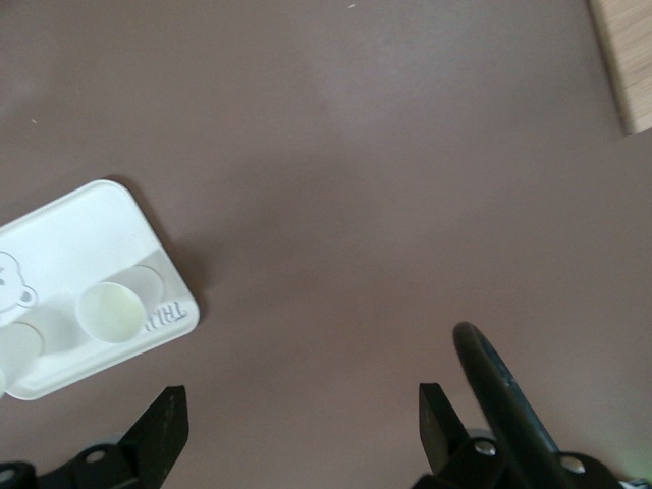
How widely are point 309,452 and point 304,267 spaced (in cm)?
29.8

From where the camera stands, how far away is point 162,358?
0.544 m

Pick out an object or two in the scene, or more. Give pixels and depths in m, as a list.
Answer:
- tray (71, 234): 0.487 m
- cup (110, 311): 0.440 m

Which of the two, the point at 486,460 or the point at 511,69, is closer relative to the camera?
the point at 486,460

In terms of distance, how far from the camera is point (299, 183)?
47.4 centimetres

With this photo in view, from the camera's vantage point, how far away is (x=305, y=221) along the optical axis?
488mm

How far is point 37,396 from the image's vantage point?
0.554 m

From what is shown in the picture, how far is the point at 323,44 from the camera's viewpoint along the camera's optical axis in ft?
1.410

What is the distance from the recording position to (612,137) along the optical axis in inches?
18.08

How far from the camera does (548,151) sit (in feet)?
1.523

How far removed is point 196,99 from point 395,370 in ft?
1.417

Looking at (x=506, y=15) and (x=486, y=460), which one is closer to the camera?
(x=486, y=460)

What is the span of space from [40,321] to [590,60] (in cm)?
75.3

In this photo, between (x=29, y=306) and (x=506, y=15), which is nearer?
(x=506, y=15)

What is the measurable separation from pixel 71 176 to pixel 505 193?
52.5cm

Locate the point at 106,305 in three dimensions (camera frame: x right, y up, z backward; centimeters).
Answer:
(-24.8, -6.6, -43.8)

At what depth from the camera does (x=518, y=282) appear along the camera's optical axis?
0.513m

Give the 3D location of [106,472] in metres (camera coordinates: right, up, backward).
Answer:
(-0.055, -0.056, -0.096)
